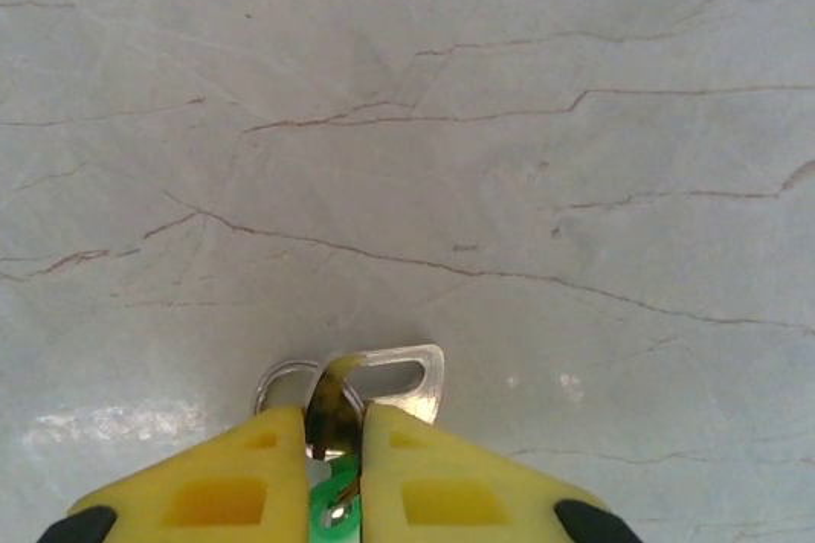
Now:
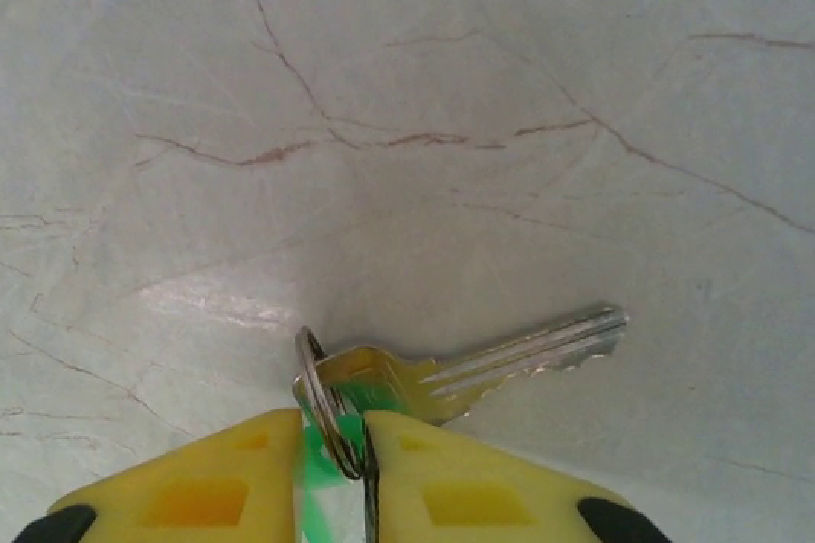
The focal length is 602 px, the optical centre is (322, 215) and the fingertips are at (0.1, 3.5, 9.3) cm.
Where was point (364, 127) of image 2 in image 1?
[21, 261]
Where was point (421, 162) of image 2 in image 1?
[79, 279]
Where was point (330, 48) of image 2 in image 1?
out of view
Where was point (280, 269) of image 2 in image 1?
out of view
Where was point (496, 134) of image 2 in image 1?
[130, 241]
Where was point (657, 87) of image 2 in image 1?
[235, 175]
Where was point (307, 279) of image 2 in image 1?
[20, 406]
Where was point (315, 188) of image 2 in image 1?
out of view
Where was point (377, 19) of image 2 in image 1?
[2, 170]
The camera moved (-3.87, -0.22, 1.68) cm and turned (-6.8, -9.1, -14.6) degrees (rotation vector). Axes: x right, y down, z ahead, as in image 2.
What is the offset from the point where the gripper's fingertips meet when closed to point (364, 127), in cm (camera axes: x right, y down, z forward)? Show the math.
In image 1: (21, 261)
Lens distortion: small
Corrected for the turn = (21, 261) rotated by (6.8, 9.1, 14.6) degrees = (138, 128)
Parallax in x = 138 - 364 = -226 px
Pixels from centre = 138 - 322 = -184 px
Depth = (focal length * move right - pixels from centre * move ahead) / parallax = (602 * (-3.87) - (-184) * 1.68) / (-226) = (-2329.74 - (-309.12)) / (-226) = -2020.62 / (-226) = 8.9 cm
Right of the camera = (x - centre x) * depth / focal length = (364 - 322) * 8.9 / 602 = 0.6 cm
Down from the camera = (y - centre y) * depth / focal length = (127 - 215) * 8.9 / 602 = -1.3 cm
From the fingertips = (right, down, depth) - fingertips = (0.6, -1.3, 8.9) - (0.1, 3.5, 9.3) = (0.5, -4.8, -0.4) cm
Would the fingertips close on that exact spot? no
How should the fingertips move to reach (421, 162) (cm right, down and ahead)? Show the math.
In image 1: (79, 279)
Lens distortion: small
Corrected for the turn = (79, 279) rotated by (6.8, 9.1, 14.6) degrees = (185, 158)
Parallax in x = 185 - 421 = -236 px
Pixels from centre = 185 - 322 = -137 px
Depth = (focal length * move right - pixels from centre * move ahead) / parallax = (602 * (-3.87) - (-137) * 1.68) / (-236) = (-2329.74 - (-230.16)) / (-236) = -2099.58 / (-236) = 8.9 cm
Right of the camera = (x - centre x) * depth / focal length = (421 - 322) * 8.9 / 602 = 1.5 cm
Down from the camera = (y - centre y) * depth / focal length = (162 - 215) * 8.9 / 602 = -0.8 cm
From the fingertips = (right, down, depth) - fingertips = (1.5, -0.8, 8.9) - (0.1, 3.5, 9.3) = (1.4, -4.3, -0.4) cm
Would the fingertips close on that exact spot? no
